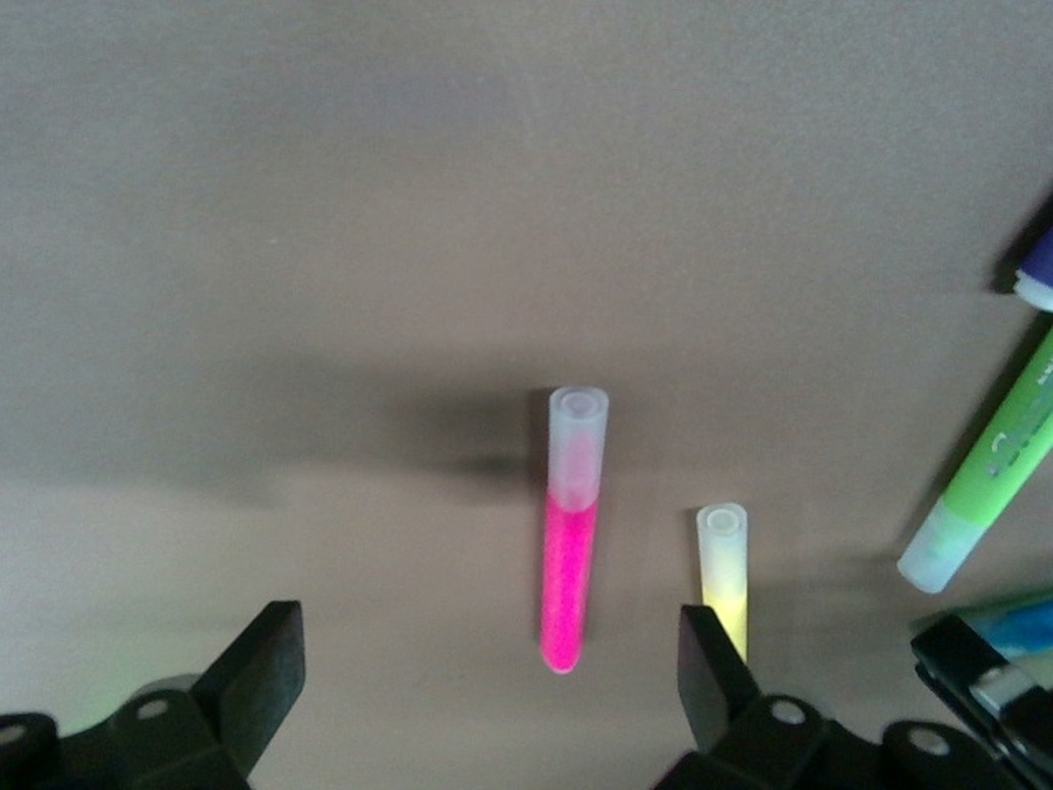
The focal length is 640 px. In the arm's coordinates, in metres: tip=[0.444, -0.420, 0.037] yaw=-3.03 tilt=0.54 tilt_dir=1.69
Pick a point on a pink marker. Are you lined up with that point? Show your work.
Pink marker: pixel (568, 553)
Going straight down, the gripper lands at: (496, 506)
Error right in the picture ≈ 0.023 m
Error up in the picture ≈ -0.011 m
Picture right, in the arm's axes = (cos(yaw), sin(yaw)) = (cos(-3.03), sin(-3.03)) = (-0.994, -0.111)
Picture up, in the arm's axes = (-sin(yaw), cos(yaw)) = (0.111, -0.994)
Move = error right * picture right + error up * picture up = 0.023 * (-0.994, -0.111) + (-0.011) * (0.111, -0.994) = (-0.024, 0.008) m
New position = tip + move = (0.444, -0.420) + (-0.024, 0.008) = (0.420, -0.412) m
Length of the move = sqrt((-0.024)^2 + 0.008^2) = 0.025 m
Lined up (within 0.02 m)? 0.025 >= 0.02, so no
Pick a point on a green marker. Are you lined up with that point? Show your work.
Green marker: pixel (988, 478)
Going straight down, the gripper lands at: (496, 506)
Error right in the picture ≈ 0.147 m
Error up in the picture ≈ 0.016 m
Picture right, in the arm's axes = (cos(yaw), sin(yaw)) = (cos(-3.03), sin(-3.03)) = (-0.994, -0.111)
Picture up, in the arm's axes = (-sin(yaw), cos(yaw)) = (0.111, -0.994)
Move = error right * picture right + error up * picture up = 0.147 * (-0.994, -0.111) + 0.016 * (0.111, -0.994) = (-0.144, -0.032) m
New position = tip + move = (0.444, -0.420) + (-0.144, -0.032) = (0.300, -0.452) m
Length of the move = sqrt((-0.144)^2 + (-0.032)^2) = 0.148 m
Lined up (within 0.02 m)? 0.148 >= 0.02, so no
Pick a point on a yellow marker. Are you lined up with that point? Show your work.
Yellow marker: pixel (723, 568)
Going straight down, the gripper lands at: (496, 506)
Error right in the picture ≈ 0.075 m
Error up in the picture ≈ -0.025 m
Picture right, in the arm's axes = (cos(yaw), sin(yaw)) = (cos(-3.03), sin(-3.03)) = (-0.994, -0.111)
Picture up, in the arm's axes = (-sin(yaw), cos(yaw)) = (0.111, -0.994)
Move = error right * picture right + error up * picture up = 0.075 * (-0.994, -0.111) + (-0.025) * (0.111, -0.994) = (-0.077, 0.017) m
New position = tip + move = (0.444, -0.420) + (-0.077, 0.017) = (0.367, -0.403) m
Length of the move = sqrt((-0.077)^2 + 0.017^2) = 0.079 m
Lined up (within 0.02 m)? 0.079 >= 0.02, so no
